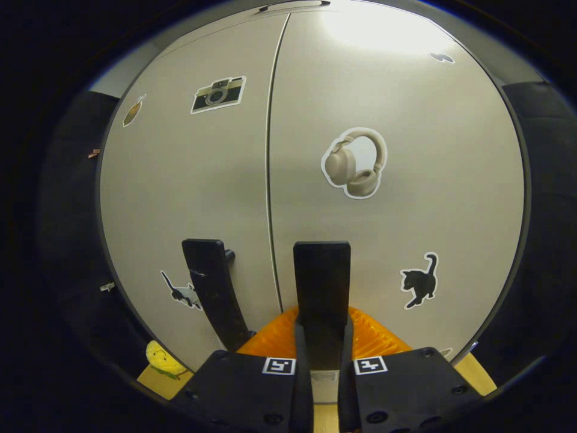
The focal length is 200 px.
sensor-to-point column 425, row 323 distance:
12.3 cm
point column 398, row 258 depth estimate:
11.9 cm
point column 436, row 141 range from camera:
10.0 cm
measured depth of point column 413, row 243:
11.6 cm
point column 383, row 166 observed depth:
11.1 cm
